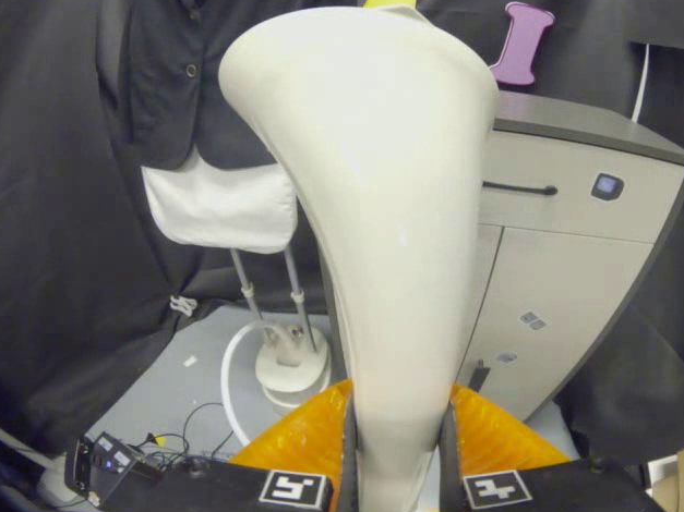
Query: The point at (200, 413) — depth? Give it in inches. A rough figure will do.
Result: 44 in
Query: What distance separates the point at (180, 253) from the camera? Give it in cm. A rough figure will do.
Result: 148 cm
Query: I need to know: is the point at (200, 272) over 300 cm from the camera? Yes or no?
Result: No
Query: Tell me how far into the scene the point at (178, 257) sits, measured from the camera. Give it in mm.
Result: 1484 mm
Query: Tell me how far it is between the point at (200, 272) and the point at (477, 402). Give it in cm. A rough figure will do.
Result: 163 cm
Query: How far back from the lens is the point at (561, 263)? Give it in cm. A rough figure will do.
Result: 46 cm
